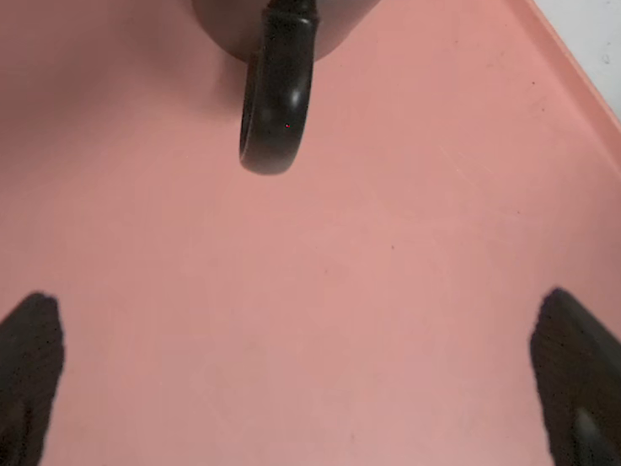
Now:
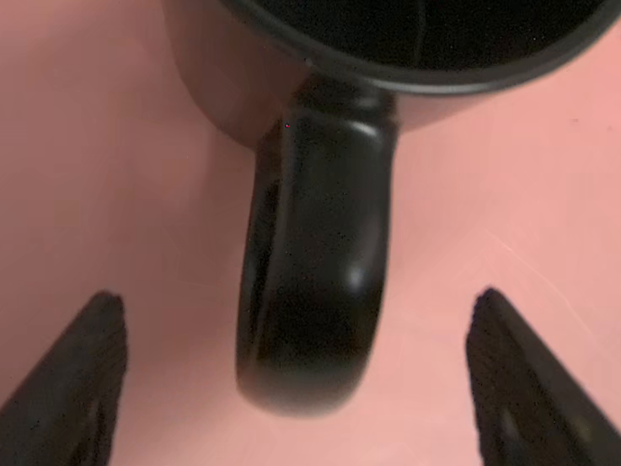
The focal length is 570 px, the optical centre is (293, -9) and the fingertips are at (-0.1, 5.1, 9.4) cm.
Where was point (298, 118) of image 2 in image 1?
[268, 16]
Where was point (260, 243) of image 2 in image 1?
[252, 87]
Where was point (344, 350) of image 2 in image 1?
[292, 126]
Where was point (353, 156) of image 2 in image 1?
[297, 34]
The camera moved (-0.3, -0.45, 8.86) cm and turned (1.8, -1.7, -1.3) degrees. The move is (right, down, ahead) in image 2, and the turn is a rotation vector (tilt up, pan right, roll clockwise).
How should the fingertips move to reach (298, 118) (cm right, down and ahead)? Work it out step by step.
Same point in image 1: (268, 16)
Lens distortion: small
Without the rotation = (268, 16) rotated by (-1.8, 1.7, 1.3) degrees = (284, 34)
Parallax in y = 34 - 118 = -84 px
Pixels from centre = 34 - (-9) = 43 px
Depth = (focal length * move down - pixels from centre * move ahead) / parallax = (570 * (-0.45) - 43 * 8.86) / (-84) = (-256.5 - 380.98) / (-84) = -637.48 / (-84) = 7.6 cm
Right of the camera = (x - centre x) * depth / focal length = (298 - 293) * 7.6 / 570 = 0.1 cm
Down from the camera = (y - centre y) * depth / focal length = (118 - (-9)) * 7.6 / 570 = 1.7 cm
Offset = (right, down, depth) - fingertips = (0.1, 1.7, 7.6) - (-0.1, 5.1, 9.4) = (0.2, -3.4, -1.8) cm
Is that point where the fingertips would close? no
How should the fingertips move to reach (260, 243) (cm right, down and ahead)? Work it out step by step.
Same point in image 1: (252, 87)
Lens distortion: small
Without the rotation = (252, 87) rotated by (-1.8, 1.7, 1.3) degrees = (266, 105)
Parallax in y = 105 - 243 = -138 px
Pixels from centre = 105 - (-9) = 114 px
Depth = (focal length * move down - pixels from centre * move ahead) / parallax = (570 * (-0.45) - 114 * 8.86) / (-138) = (-256.5 - 1010.04) / (-138) = -1266.54 / (-138) = 9.2 cm
Right of the camera ~ -0.5 cm
Down from the camera ~ 3.8 cm
Offset = (right, down, depth) - fingertips = (-0.5, 3.8, 9.2) - (-0.1, 5.1, 9.4) = (-0.4, -1.3, -0.2) cm
Is that point where the fingertips would close? maybe
